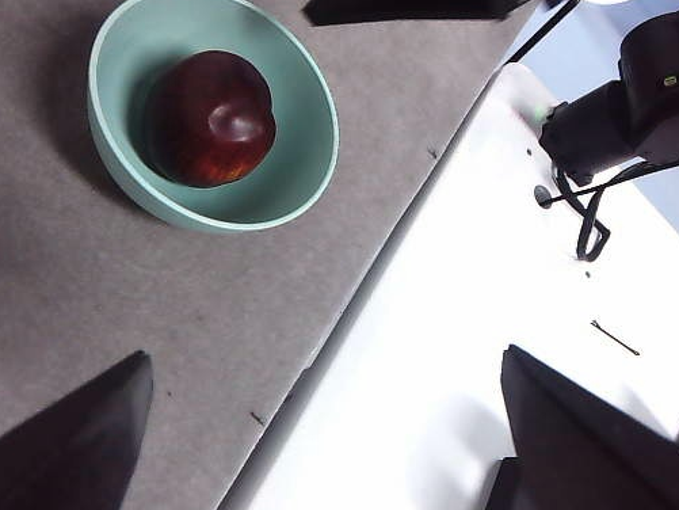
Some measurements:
| fingertips to the bowl located at (163,26) | Left 0.083m, up 0.053m and forward 0.214m |
